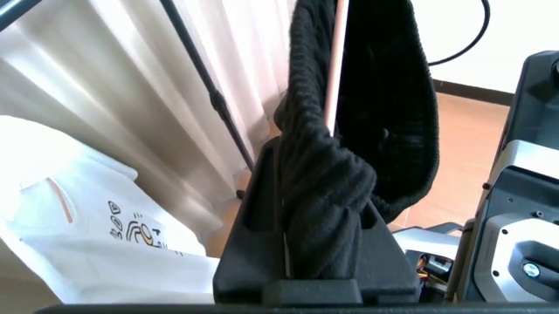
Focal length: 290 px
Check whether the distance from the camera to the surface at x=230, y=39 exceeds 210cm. No.
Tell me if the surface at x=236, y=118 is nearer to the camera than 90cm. No.
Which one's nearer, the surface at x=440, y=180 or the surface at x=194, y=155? The surface at x=194, y=155.
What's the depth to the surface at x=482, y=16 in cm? Around 115.8cm.
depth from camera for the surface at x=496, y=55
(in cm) Around 126.6cm.
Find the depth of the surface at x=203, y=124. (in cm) Around 107.9cm.
